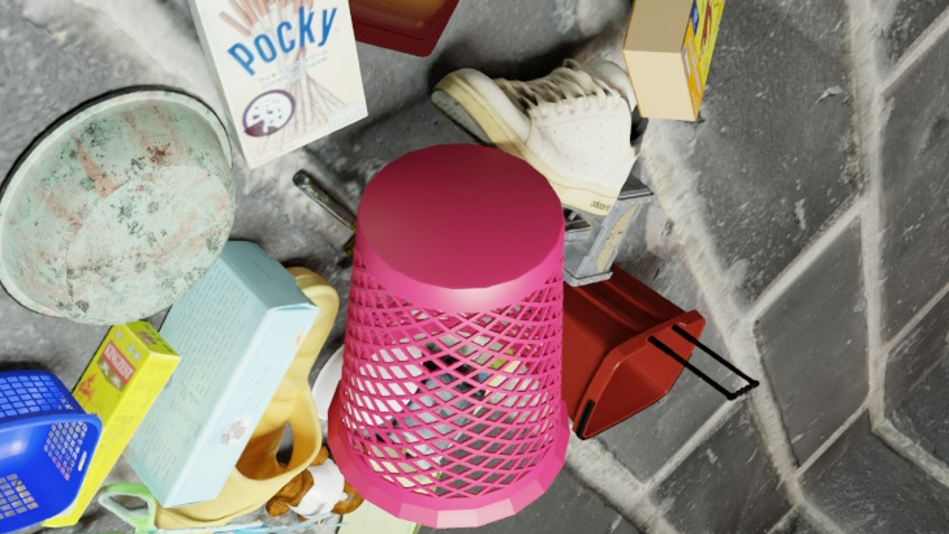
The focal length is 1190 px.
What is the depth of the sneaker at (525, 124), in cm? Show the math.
Opposite edges: (433, 102), (637, 102)
Real size across the view ≈ 14.5 cm
Size in the image = 637 - 433 = 204 px
Depth = focal length * real size / size in the image = 1190 * 14.5 / 204 = 84.6 cm
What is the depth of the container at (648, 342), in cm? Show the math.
Opposite edges: (574, 432), (758, 382)
Real size across the view ≈ 18.1 cm
Size in the image = sqrt((758 - 574)^2 + (432 - 382)^2) = 191 px
Depth = focal length * real size / size in the image = 1190 * 18.1 / 191 = 112.8 cm
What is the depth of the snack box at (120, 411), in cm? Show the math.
Opposite edges: (162, 337), (42, 525)
Real size across the view ≈ 14.6 cm
Size in the image = sqrt((162 - 42)^2 + (525 - 337)^2) = 223 px
Depth = focal length * real size / size in the image = 1190 * 14.6 / 223 = 77.9 cm
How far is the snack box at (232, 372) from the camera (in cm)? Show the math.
Opposite edges: (276, 261), (151, 494)
Real size across the view ≈ 17.6 cm
Size in the image = sqrt((276 - 151)^2 + (494 - 261)^2) = 264 px
Depth = focal length * real size / size in the image = 1190 * 17.6 / 264 = 79.3 cm
